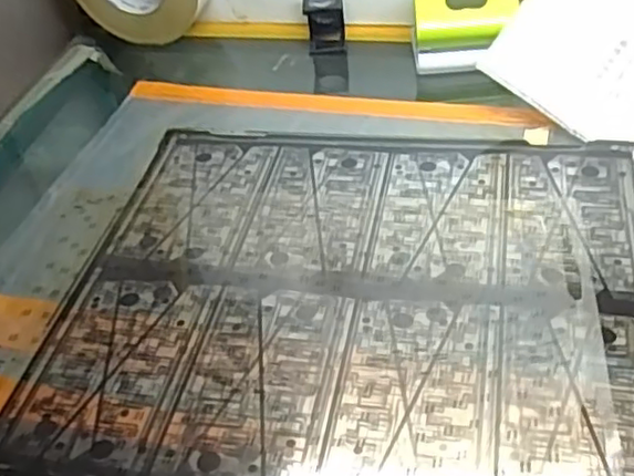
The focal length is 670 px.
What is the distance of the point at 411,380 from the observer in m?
0.401

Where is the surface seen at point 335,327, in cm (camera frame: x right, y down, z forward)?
(1.3, 6.0, 44.1)

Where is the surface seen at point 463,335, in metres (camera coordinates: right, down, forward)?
(0.095, 0.064, 0.422)

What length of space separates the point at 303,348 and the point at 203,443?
8.7 centimetres

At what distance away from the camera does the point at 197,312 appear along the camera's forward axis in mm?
469

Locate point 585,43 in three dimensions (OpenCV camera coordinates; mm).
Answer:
(229, -163, 574)

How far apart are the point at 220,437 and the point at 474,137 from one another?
1.120 feet

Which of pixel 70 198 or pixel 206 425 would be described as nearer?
pixel 206 425

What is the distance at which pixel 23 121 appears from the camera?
71.4 cm

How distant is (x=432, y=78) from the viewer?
69.3 cm

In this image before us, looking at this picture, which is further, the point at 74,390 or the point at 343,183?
the point at 343,183

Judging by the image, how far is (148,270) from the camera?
50.5cm

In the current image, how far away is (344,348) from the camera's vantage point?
0.427 meters

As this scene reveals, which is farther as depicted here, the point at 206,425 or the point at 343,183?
the point at 343,183

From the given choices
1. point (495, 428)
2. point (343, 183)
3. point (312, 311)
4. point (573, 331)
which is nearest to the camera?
point (495, 428)

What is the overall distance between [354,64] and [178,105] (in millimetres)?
209

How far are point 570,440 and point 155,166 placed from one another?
41.4cm

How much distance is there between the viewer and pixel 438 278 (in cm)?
46.4

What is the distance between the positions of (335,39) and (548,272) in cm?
41.0

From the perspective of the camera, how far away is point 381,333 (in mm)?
432

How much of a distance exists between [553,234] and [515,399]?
0.486ft

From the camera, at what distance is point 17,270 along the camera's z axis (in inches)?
20.65

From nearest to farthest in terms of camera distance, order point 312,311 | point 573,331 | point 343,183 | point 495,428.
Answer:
point 495,428 → point 573,331 → point 312,311 → point 343,183
